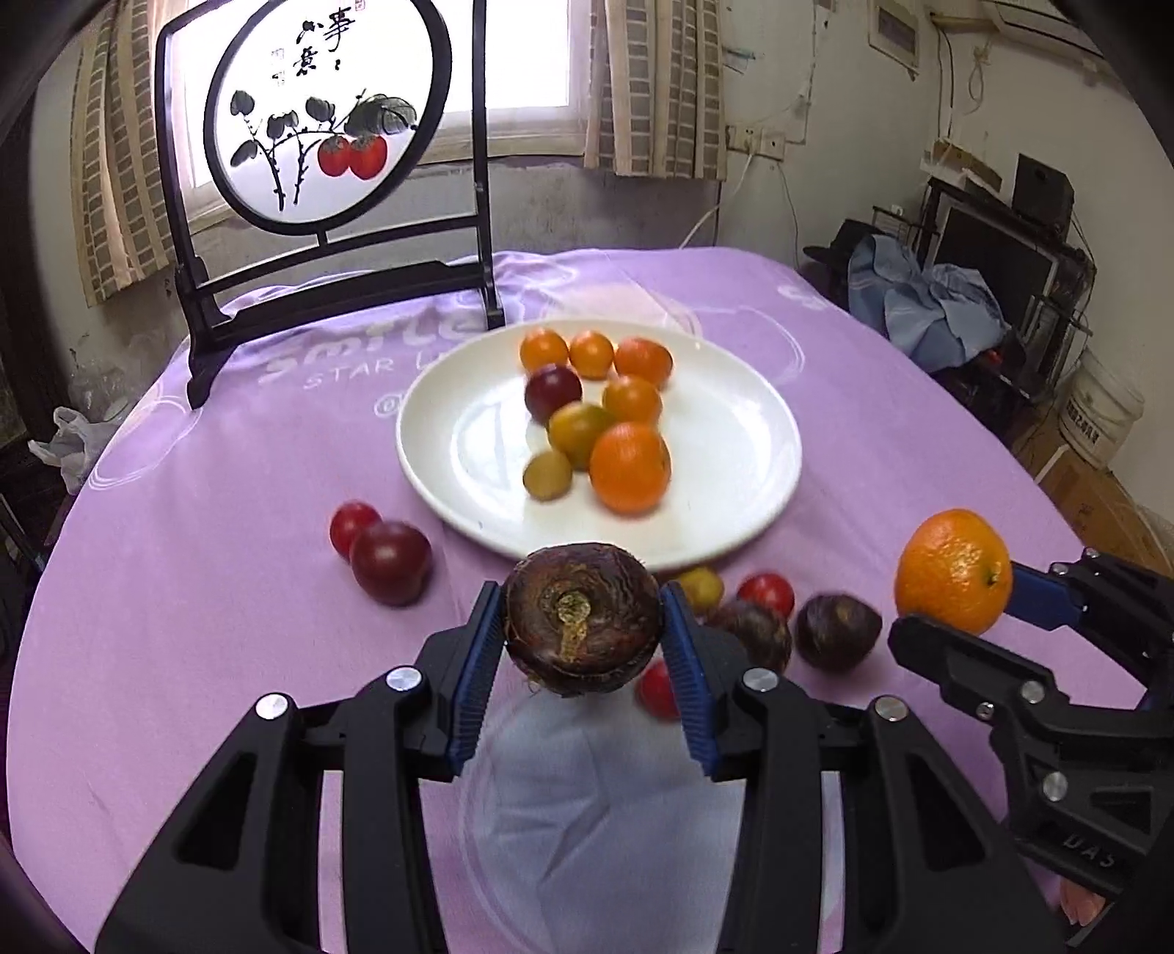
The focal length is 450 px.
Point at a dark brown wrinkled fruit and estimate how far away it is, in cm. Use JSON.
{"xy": [580, 604], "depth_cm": 10.6}
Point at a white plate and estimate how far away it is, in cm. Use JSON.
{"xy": [467, 435], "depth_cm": 29.3}
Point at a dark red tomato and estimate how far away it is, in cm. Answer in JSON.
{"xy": [352, 518], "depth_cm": 21.9}
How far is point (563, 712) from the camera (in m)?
0.176
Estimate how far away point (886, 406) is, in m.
0.340
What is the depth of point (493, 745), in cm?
16.4
